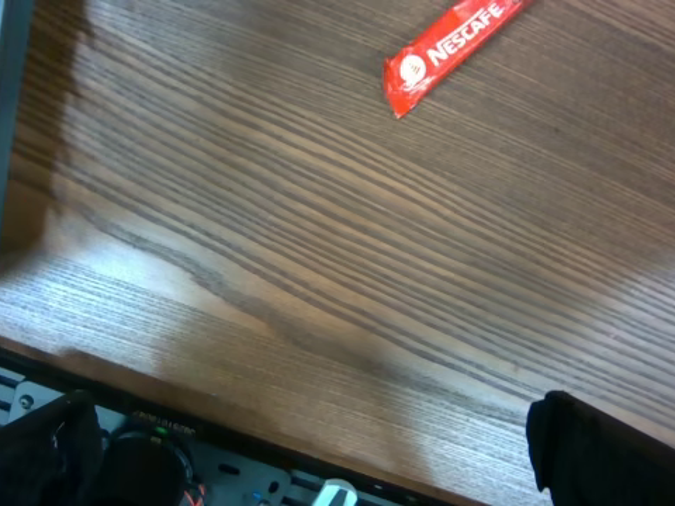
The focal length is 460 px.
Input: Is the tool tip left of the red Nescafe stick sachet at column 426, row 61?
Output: Yes
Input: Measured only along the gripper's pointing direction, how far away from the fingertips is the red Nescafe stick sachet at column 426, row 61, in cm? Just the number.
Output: 21.9
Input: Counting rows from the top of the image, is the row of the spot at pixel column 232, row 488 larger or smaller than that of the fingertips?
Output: Larger
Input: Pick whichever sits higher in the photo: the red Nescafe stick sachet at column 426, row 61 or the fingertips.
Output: The red Nescafe stick sachet at column 426, row 61
